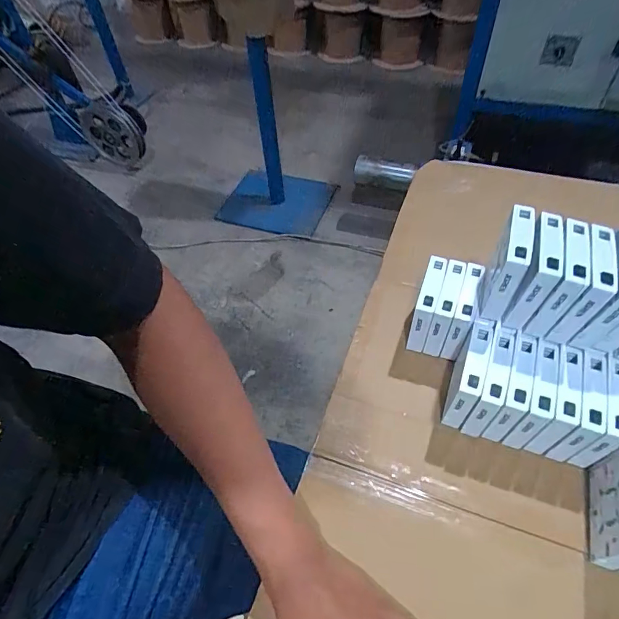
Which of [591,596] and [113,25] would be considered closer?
[591,596]

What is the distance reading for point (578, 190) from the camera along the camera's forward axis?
73.3cm

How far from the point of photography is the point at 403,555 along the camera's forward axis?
0.41 metres

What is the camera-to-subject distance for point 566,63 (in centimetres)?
139.4

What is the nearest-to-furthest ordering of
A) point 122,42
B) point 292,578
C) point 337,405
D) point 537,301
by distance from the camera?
1. point 292,578
2. point 537,301
3. point 337,405
4. point 122,42

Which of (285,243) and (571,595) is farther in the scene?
(285,243)

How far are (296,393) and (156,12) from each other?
2039 mm

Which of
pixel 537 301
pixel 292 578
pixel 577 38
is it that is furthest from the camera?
pixel 577 38

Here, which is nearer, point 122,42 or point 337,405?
point 337,405

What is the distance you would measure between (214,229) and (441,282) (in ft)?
4.45

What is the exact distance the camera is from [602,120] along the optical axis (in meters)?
1.20

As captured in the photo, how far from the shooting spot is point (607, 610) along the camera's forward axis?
14.29 inches

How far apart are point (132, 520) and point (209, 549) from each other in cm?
8.6

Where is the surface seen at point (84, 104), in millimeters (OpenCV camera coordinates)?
(-899, -820, 1676)

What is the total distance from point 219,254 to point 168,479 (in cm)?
127.1

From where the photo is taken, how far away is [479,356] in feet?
1.41

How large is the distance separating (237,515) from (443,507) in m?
0.21

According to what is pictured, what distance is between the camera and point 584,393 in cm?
39.6

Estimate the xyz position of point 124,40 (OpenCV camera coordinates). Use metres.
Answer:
(-0.876, -1.273, 1.981)

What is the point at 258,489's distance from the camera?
1.152ft

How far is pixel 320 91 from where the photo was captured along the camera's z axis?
2.26m

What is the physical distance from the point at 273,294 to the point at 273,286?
3.5 centimetres

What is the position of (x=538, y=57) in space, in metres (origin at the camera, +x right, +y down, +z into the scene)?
(0.721, -0.793, 1.318)
